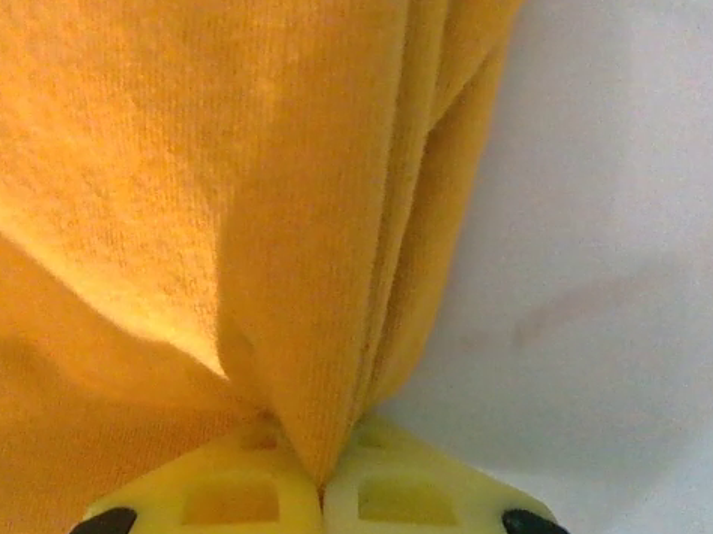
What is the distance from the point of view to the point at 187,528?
6.1cm

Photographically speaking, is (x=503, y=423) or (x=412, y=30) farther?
(x=503, y=423)

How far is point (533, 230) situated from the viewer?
85mm

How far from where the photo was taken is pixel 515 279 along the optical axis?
3.44 inches

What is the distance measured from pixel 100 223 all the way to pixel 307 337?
0.034 metres

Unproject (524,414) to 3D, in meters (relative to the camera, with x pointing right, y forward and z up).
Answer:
(0.025, 0.092, -0.022)

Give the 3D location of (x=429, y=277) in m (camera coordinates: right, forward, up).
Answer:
(0.010, 0.085, -0.001)

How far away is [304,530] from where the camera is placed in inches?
2.43

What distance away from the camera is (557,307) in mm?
87

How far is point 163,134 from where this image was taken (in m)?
0.075

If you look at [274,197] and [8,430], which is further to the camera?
[8,430]

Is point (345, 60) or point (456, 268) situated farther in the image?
point (456, 268)

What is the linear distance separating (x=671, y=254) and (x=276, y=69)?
0.189 ft

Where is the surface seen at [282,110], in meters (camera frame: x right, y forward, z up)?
(-0.009, 0.071, 0.019)

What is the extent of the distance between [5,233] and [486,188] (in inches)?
2.90

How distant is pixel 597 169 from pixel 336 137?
36 millimetres

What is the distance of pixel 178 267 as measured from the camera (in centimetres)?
8.2

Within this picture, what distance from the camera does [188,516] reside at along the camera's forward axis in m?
0.066

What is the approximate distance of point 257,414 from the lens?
8.9 centimetres

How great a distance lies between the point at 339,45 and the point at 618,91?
0.123ft

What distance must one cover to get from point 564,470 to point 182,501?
58 millimetres
